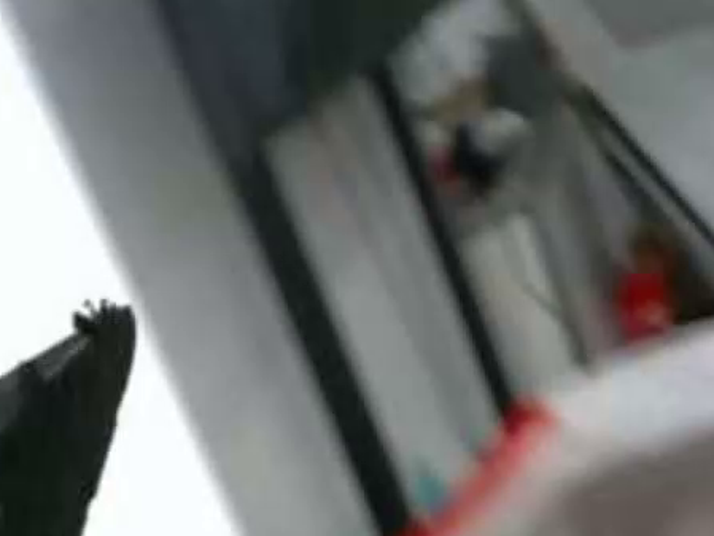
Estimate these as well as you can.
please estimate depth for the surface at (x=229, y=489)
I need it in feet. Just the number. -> 2.7
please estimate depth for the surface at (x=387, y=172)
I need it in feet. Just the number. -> 4.7
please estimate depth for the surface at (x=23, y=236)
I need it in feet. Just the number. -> 2.6
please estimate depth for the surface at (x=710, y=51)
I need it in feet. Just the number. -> 9.2
